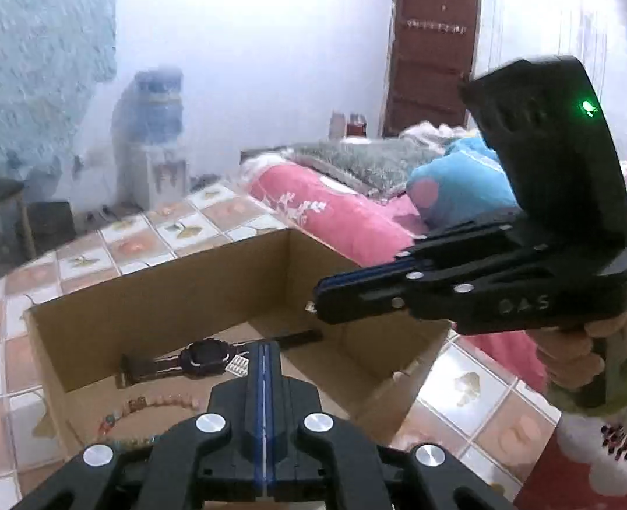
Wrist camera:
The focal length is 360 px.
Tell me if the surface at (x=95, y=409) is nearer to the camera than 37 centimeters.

Yes

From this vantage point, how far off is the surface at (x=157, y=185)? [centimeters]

Approximately 166.4 centimeters.

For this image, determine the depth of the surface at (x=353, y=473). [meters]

0.063 meters, roughly.

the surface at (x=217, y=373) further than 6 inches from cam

Yes

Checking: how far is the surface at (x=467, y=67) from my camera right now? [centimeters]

The surface at (x=467, y=67) sits about 228.4 centimeters away.

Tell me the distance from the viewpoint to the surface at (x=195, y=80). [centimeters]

The depth is 174.9 centimeters.

